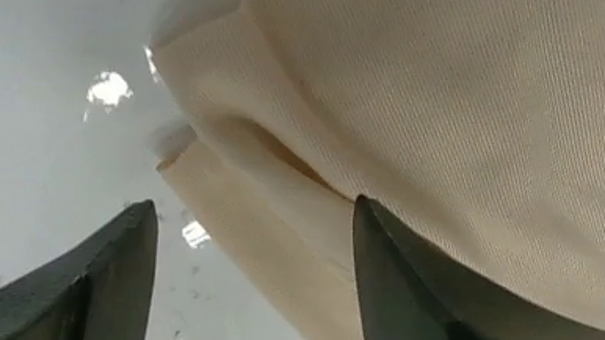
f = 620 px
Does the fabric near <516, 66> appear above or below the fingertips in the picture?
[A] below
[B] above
B
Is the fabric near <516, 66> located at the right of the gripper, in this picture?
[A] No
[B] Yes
B
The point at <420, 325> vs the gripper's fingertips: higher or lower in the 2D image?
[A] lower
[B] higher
A
